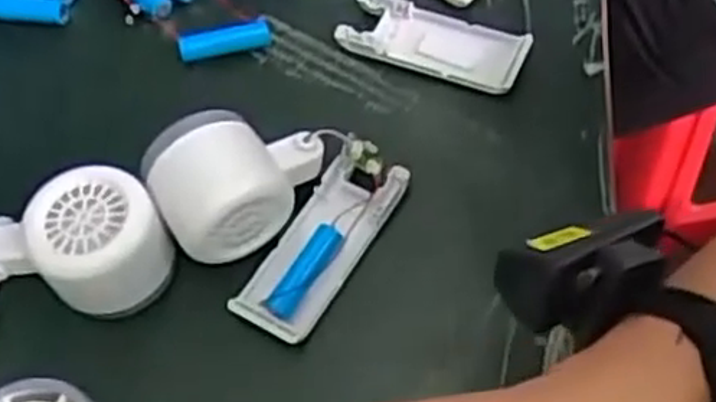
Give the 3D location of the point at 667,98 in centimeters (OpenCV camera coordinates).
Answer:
(27.0, -8.9, 80.1)

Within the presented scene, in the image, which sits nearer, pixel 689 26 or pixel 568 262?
pixel 568 262

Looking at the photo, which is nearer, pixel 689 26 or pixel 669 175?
pixel 689 26

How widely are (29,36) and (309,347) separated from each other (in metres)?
0.258

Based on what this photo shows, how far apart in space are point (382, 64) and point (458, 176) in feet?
0.284

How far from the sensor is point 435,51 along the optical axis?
52.8 centimetres

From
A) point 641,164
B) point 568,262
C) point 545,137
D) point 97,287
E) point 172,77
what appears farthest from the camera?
point 641,164

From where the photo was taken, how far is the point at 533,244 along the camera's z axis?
13.78 inches

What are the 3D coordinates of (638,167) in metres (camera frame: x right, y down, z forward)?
(0.334, -0.039, 1.100)

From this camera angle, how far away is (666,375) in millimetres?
297

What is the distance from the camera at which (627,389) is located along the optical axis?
29.2 centimetres

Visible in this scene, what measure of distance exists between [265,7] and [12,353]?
0.233m

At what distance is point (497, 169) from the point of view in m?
0.489

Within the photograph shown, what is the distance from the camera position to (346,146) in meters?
0.482

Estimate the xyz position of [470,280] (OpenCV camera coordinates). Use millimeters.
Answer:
(55, 39, 462)

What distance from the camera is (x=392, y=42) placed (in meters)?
0.536

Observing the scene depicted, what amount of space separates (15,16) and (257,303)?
0.242m

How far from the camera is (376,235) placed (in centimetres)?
47.7

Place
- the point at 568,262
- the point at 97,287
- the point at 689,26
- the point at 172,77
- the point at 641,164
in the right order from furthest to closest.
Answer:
1. the point at 641,164
2. the point at 689,26
3. the point at 172,77
4. the point at 97,287
5. the point at 568,262

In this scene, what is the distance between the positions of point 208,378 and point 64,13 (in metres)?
0.248

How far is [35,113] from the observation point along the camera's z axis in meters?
0.551

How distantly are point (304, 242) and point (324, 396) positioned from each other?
3.26 inches
